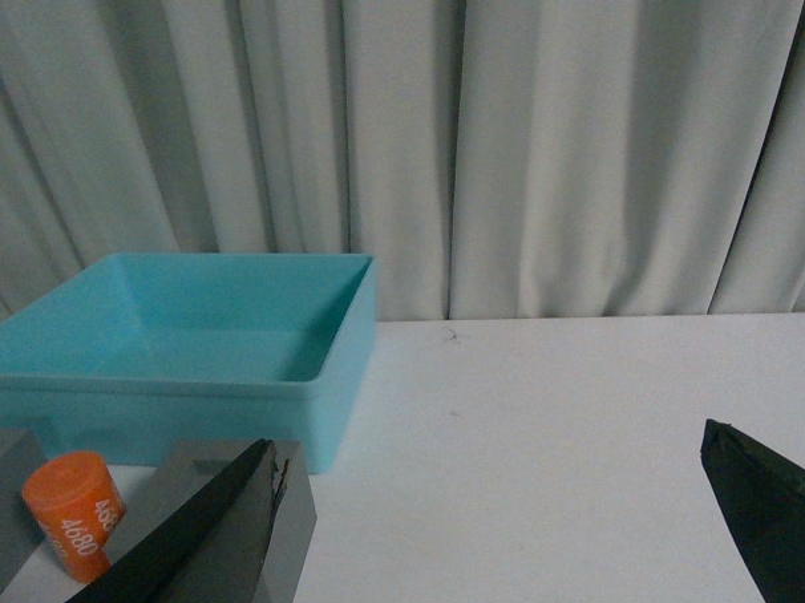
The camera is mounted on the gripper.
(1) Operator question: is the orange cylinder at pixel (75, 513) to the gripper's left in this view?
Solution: yes
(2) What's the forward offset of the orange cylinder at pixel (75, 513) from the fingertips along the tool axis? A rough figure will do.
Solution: 151 millimetres
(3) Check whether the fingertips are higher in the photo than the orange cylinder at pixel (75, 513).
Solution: yes
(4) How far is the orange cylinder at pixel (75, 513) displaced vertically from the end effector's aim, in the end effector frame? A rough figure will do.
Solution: 200 millimetres down
